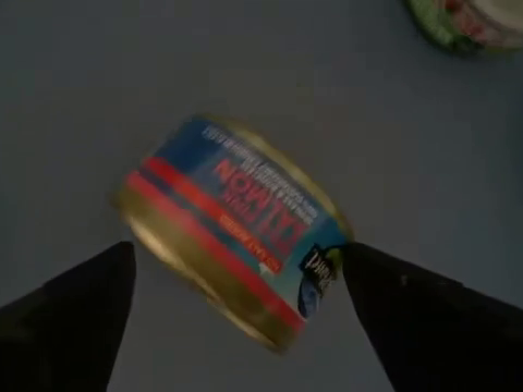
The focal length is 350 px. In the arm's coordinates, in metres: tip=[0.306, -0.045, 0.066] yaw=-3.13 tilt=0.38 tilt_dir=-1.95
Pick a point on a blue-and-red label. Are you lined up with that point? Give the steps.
Blue-and-red label: pixel (231, 228)
Going straight down, the gripper lands at: (244, 261)
Gap right in the picture ≈ -0.008 m
Gap up in the picture ≈ 0.011 m
Picture right, in the arm's axes = (cos(yaw), sin(yaw)) = (cos(-3.13), sin(-3.13)) = (-1.000, -0.012)
Picture up, in the arm's axes = (-sin(yaw), cos(yaw)) = (0.012, -1.000)
Move = gap right × picture right + gap up × picture up = -0.008 × (-1.000, -0.012) + 0.011 × (0.012, -1.000) = (0.008, -0.011) m
Target = tip + move = (0.306, -0.045) + (0.008, -0.011) = (0.314, -0.056) m
Length of the move = √(0.008² + (-0.011)²) = 0.014 m
Lined up (within 0.02 m)? 0.014 < 0.02, so yes
